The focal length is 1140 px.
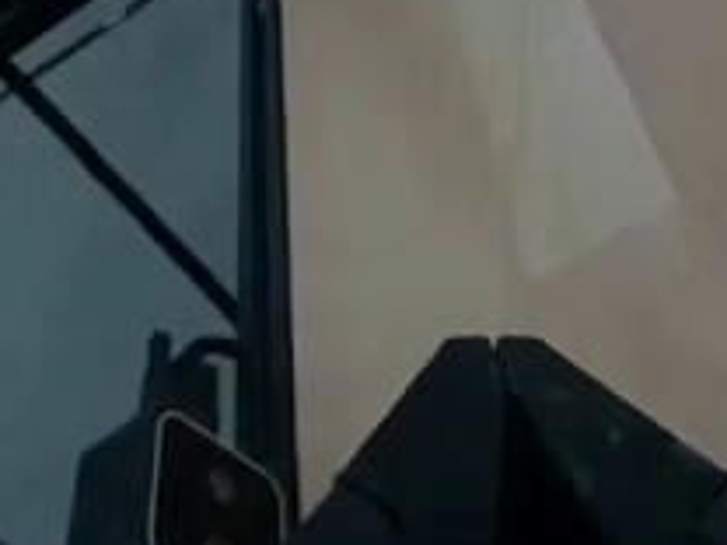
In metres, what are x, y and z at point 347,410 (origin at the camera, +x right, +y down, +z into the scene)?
(-0.004, 0.037, 0.309)

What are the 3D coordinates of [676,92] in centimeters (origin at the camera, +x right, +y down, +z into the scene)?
(8.7, -5.0, 31.0)

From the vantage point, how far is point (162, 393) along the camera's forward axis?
0.930 ft

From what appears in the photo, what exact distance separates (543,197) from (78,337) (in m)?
1.804

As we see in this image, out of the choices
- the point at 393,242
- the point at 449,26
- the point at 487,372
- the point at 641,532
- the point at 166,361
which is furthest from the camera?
the point at 449,26

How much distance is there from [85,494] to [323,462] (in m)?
0.068

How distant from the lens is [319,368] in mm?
326

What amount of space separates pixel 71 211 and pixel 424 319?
213.6cm

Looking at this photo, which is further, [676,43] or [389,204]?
[389,204]

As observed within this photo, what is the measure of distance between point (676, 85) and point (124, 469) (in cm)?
17.9

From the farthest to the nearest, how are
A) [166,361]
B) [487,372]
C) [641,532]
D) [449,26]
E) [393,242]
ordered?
[449,26] > [393,242] > [166,361] > [487,372] > [641,532]

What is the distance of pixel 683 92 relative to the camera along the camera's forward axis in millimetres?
308

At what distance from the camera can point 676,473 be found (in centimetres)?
7.6

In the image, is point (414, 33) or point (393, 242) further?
point (414, 33)

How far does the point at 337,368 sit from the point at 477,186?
67 mm

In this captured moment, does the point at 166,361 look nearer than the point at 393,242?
Yes

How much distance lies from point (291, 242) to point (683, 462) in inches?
11.87

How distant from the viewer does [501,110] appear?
0.351 metres

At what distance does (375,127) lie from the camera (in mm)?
387

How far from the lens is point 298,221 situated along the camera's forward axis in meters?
0.379

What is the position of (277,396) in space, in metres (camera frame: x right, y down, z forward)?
(-0.024, 0.035, 0.330)

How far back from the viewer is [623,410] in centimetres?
8.7

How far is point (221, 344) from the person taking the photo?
13.81 inches
